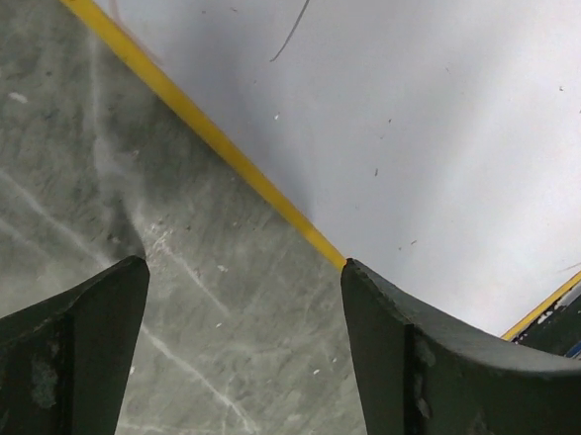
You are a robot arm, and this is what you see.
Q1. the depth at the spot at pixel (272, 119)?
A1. 0.146 metres.

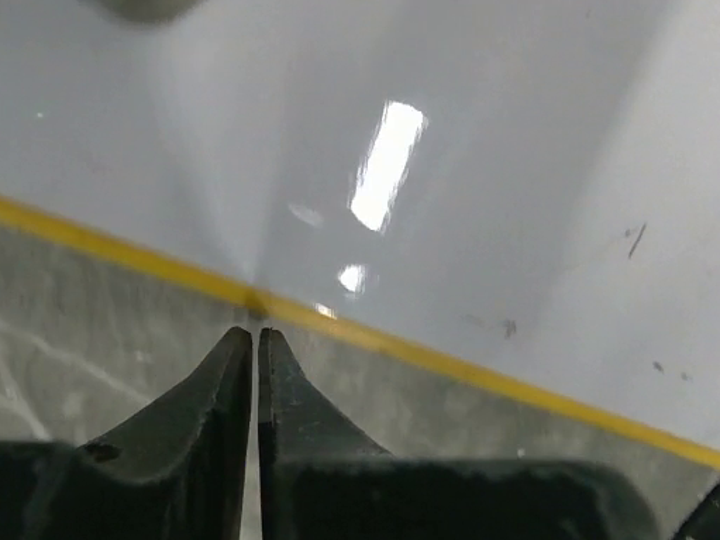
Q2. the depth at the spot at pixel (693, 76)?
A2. 0.155 metres.

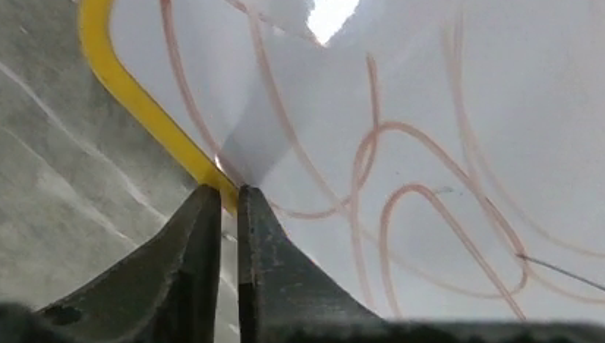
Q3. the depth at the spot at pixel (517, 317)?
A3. 0.198 metres.

